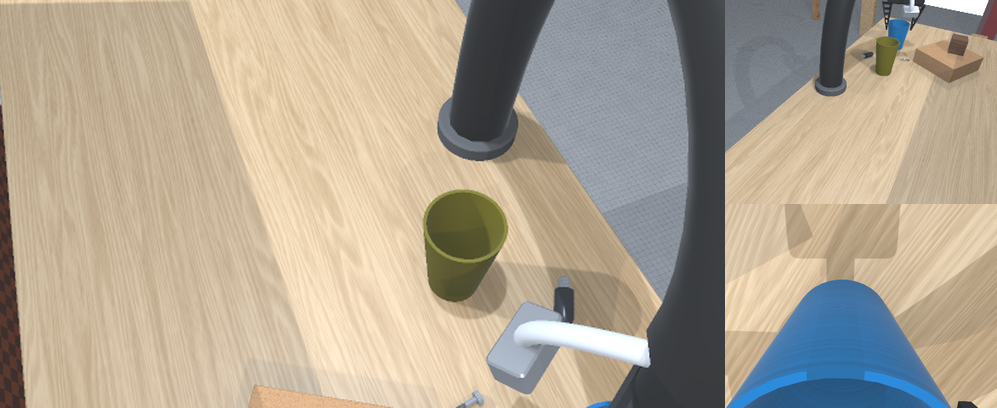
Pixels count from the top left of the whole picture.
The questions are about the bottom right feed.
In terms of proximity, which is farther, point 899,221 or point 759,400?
point 899,221

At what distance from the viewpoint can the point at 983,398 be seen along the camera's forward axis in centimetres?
20.9

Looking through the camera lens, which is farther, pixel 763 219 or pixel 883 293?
pixel 883 293

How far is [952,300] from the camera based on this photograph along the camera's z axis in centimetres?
17.4

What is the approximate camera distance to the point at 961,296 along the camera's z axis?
173 mm

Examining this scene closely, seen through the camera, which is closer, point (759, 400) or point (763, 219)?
point (759, 400)

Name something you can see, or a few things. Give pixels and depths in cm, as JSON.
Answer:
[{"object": "cup", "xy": [840, 348], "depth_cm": 8.4}]

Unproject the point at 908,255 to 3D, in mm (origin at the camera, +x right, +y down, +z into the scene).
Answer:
(26, -27, 161)

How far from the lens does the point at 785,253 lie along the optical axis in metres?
0.157

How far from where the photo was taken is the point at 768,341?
0.593 ft

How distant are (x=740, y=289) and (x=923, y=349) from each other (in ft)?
0.386

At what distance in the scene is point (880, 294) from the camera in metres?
0.170

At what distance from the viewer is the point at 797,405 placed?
14.5cm

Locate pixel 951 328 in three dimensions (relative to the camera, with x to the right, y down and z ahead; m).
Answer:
(0.056, 0.014, 0.183)

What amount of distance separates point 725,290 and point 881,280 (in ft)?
0.295

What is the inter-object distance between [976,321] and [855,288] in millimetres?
81

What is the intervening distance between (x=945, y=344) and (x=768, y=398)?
0.372 feet

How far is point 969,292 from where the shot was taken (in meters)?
0.173
